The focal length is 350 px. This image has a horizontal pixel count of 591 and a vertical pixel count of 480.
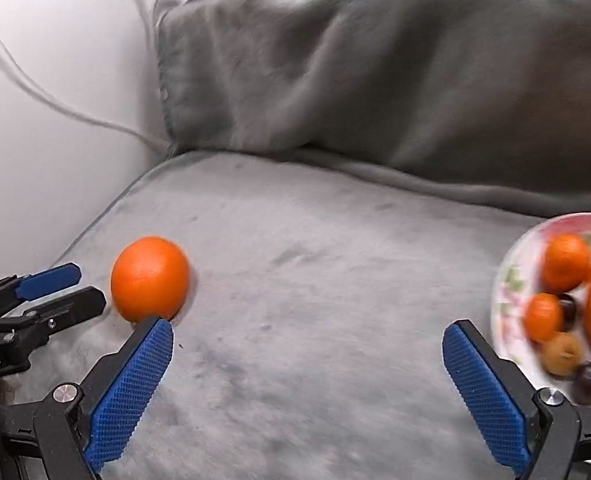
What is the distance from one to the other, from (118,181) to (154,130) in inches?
3.53

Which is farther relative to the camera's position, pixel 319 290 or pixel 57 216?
pixel 57 216

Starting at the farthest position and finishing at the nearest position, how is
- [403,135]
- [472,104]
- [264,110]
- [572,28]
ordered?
1. [264,110]
2. [403,135]
3. [472,104]
4. [572,28]

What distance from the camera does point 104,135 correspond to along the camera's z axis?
15.59 inches

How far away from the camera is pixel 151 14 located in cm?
37.3

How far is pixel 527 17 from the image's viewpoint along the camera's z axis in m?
0.15

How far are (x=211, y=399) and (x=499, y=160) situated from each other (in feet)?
0.91

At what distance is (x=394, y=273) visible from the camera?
246 mm

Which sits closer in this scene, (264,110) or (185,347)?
(185,347)

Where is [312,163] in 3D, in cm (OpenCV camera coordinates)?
(1.8, -8.1, 36.6)

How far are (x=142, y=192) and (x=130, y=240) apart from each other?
0.09 meters

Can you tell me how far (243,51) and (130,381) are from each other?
1.056 feet

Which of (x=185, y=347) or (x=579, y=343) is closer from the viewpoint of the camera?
(x=579, y=343)

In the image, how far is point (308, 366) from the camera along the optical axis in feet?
0.70

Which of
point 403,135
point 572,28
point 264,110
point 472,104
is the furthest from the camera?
point 264,110

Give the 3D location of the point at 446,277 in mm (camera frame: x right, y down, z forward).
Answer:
(106, 27, 231)

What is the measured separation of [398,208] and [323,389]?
0.543 ft

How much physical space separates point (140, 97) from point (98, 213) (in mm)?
168

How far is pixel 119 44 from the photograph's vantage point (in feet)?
1.20

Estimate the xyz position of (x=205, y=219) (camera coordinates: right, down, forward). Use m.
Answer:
(-0.091, -0.021, 0.350)

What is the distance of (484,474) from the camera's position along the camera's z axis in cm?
13.4

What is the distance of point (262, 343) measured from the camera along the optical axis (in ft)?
0.77

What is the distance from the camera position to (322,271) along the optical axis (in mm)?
265
